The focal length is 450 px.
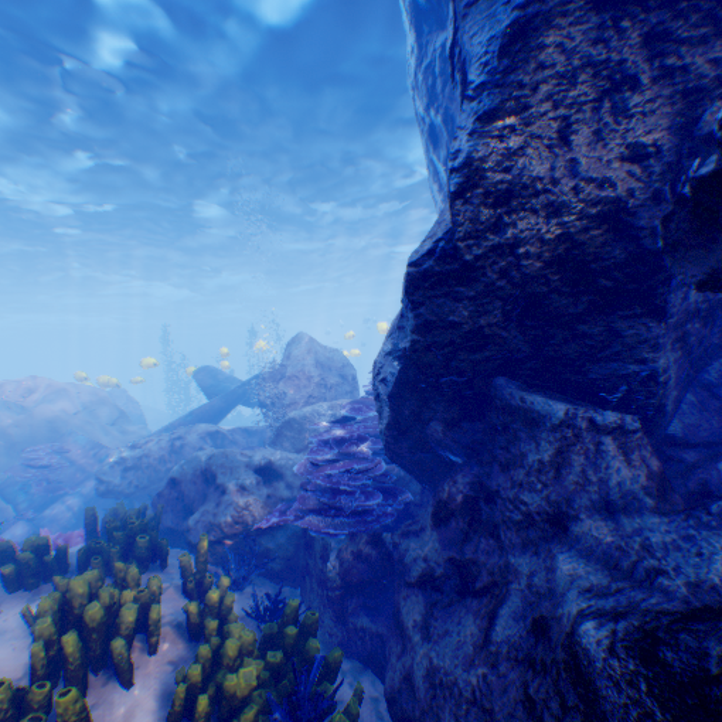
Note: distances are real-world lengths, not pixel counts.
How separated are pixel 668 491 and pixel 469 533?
5.24ft

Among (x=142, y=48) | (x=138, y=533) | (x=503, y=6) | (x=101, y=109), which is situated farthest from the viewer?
(x=101, y=109)

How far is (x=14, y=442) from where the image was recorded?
14.1 meters

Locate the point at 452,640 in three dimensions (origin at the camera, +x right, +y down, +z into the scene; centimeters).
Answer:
(75, 231, 362)

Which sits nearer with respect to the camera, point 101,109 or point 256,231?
point 101,109

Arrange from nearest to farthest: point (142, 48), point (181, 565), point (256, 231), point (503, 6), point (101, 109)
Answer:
point (503, 6)
point (181, 565)
point (142, 48)
point (101, 109)
point (256, 231)

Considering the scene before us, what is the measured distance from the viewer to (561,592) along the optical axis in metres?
2.85

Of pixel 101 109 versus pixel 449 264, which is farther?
pixel 101 109

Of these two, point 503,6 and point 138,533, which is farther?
point 138,533

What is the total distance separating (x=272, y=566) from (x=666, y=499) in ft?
16.7

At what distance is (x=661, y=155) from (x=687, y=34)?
67 centimetres

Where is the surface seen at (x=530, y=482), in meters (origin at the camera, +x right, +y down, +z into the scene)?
(1.38, 1.00, 3.74)

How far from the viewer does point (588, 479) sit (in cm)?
345

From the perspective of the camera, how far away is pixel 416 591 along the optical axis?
4371mm

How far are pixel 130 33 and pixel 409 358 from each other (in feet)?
41.4

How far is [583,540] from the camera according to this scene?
3.18m

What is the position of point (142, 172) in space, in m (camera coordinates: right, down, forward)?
(-9.19, -7.86, 19.10)

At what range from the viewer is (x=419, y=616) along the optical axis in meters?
4.17

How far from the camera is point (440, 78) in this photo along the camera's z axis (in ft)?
25.4

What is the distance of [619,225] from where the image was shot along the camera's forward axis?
334cm

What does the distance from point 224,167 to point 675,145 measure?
1902cm

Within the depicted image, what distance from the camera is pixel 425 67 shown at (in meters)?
8.05

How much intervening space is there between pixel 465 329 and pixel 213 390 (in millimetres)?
14768
